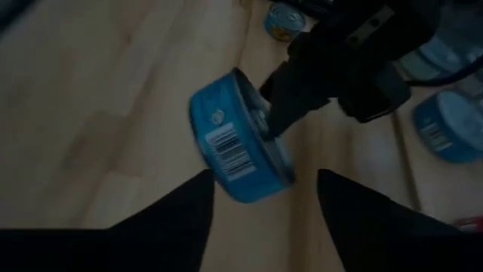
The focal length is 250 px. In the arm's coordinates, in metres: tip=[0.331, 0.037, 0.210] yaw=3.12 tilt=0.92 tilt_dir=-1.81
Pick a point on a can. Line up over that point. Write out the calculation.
Can: at (238, 140)
Spot straight below the gripper: (244, 199)
Error right in the image ~ -0.011 m
Error up in the image ~ 0.025 m
Image right, in the arm's axes = (cos(yaw), sin(yaw)) = (cos(3.12), sin(3.12)) = (-1.000, 0.022)
Image up, in the arm's axes = (-sin(yaw), cos(yaw)) = (-0.022, -1.000)
Move = error right * image right + error up * image up = -0.011 * (-1.000, 0.022) + 0.025 * (-0.022, -1.000) = (0.010, -0.025) m
Target = tip + move = (0.331, 0.037) + (0.010, -0.025) = (0.341, 0.012) m
Length of the move = sqrt(0.010**2 + (-0.025)**2) = 0.027 m
Already lined up (within 0.02 m)? 0.027 >= 0.02, so no
